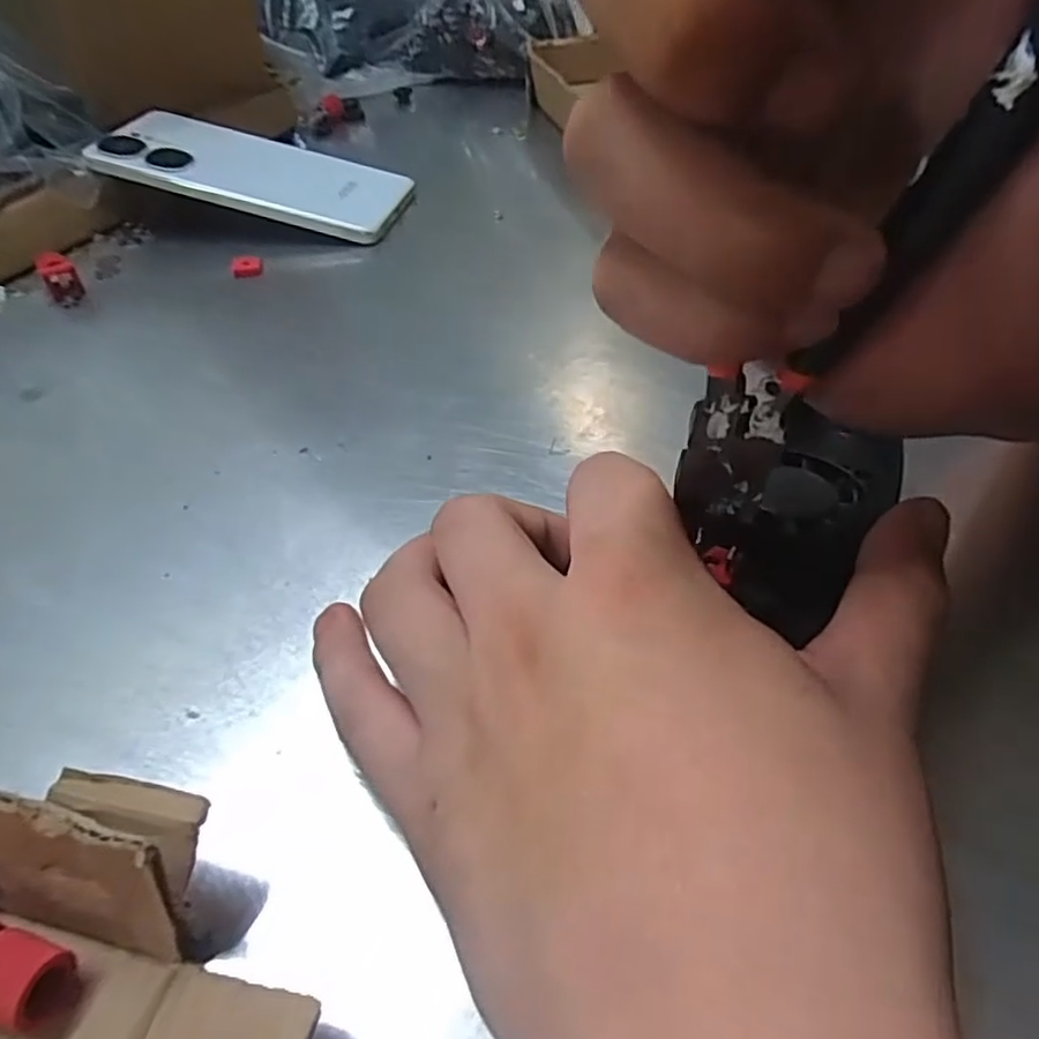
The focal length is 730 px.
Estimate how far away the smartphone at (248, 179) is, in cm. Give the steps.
Edge pixels: (105, 135), (399, 214)
Real size parallel to the image plane ≈ 16.9 cm
Size in the image = √((399 - 105)² + (214 - 135)²) = 304 px
Depth = focal length × real size / size in the image = 730 × 16.9 / 304 = 40.6 cm
